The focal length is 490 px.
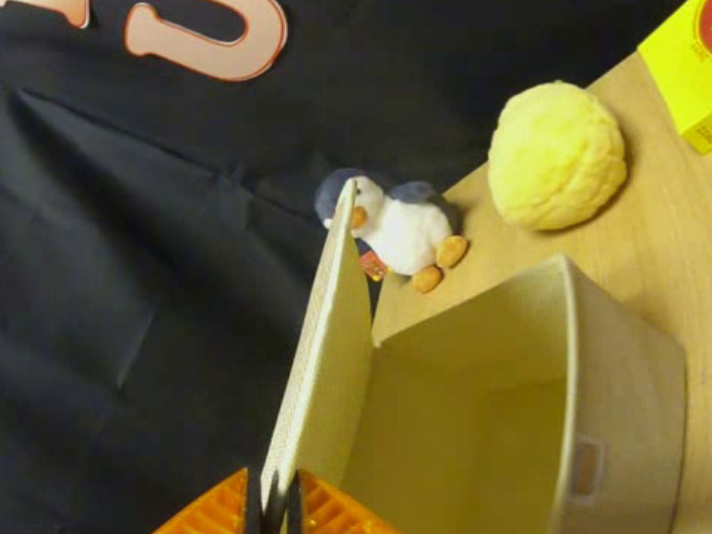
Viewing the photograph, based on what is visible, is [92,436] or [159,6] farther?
[92,436]

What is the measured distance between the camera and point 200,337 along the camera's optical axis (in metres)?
0.975

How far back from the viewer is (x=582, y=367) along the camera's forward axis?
0.697 ft

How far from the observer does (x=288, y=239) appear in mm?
1076

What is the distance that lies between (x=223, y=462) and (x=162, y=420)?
163mm

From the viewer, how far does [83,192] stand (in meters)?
0.947

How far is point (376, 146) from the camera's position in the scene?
0.902m

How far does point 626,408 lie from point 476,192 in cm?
54.0

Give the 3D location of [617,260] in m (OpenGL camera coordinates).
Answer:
(0.251, 0.008, -0.417)

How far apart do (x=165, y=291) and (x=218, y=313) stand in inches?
5.07

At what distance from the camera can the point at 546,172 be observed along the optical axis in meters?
0.432

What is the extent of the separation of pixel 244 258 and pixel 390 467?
2.569 feet

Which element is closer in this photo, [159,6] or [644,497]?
[644,497]

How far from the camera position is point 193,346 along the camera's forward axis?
96.0 cm

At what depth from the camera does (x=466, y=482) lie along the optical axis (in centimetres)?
38.4

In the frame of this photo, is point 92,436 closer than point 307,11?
No

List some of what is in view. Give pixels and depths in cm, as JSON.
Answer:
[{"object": "yellow bumpy ball", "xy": [556, 156], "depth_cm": 42.1}, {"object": "small white plush toy", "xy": [407, 232], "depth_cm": 65.4}, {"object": "box", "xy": [611, 417], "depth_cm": 21.2}]

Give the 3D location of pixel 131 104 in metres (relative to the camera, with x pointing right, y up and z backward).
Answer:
(-0.485, 0.422, -0.944)
